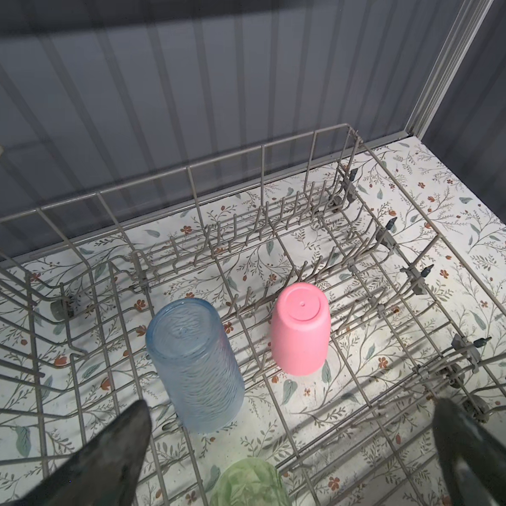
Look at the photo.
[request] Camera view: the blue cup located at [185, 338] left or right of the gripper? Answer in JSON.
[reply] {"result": "left"}
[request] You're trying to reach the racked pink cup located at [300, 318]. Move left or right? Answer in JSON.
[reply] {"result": "right"}
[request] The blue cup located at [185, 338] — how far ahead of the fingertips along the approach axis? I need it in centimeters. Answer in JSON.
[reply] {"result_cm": 13}
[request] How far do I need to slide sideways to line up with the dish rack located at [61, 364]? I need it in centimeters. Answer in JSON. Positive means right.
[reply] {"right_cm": -31}
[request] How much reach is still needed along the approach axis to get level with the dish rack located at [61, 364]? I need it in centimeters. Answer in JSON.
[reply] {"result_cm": 23}
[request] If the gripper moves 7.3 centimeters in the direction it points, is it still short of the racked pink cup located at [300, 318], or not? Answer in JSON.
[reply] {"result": true}
